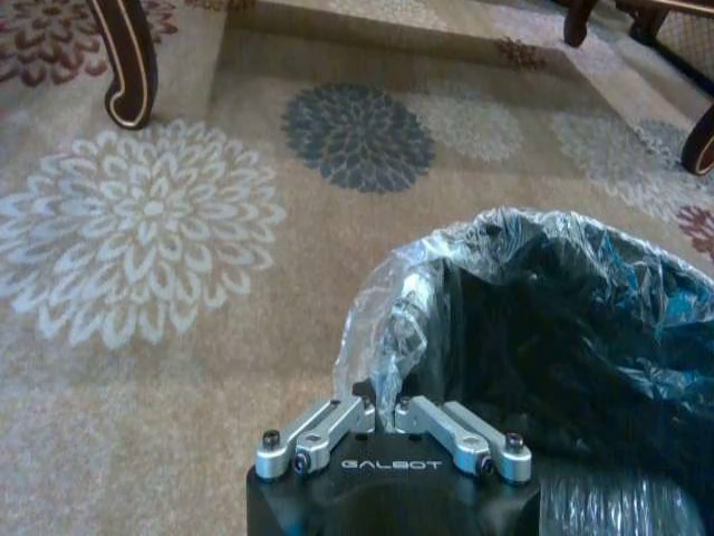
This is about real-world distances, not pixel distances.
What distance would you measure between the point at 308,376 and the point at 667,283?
40.6 centimetres

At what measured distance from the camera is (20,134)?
2.175 ft

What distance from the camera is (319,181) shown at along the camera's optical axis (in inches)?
29.15

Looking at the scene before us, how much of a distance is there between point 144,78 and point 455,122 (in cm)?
72.2

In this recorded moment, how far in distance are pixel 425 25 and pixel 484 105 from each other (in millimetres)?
434

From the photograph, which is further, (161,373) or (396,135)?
(396,135)

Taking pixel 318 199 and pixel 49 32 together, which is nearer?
pixel 318 199

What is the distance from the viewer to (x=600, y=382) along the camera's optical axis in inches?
8.70

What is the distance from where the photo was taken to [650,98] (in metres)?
1.312

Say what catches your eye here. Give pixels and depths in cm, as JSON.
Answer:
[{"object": "curved table leg", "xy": [128, 66], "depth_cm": 66.3}]

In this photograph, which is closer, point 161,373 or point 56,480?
point 56,480

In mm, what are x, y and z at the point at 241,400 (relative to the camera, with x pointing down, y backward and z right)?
(129, -474, -158)

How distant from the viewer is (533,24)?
61.54 inches

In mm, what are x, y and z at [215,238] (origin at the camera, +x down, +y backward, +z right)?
(-38, -612, -247)

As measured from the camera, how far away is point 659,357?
0.688 ft

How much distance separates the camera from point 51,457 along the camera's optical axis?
0.403 meters

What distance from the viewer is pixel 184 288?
0.549 m

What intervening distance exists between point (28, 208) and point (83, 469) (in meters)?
0.373
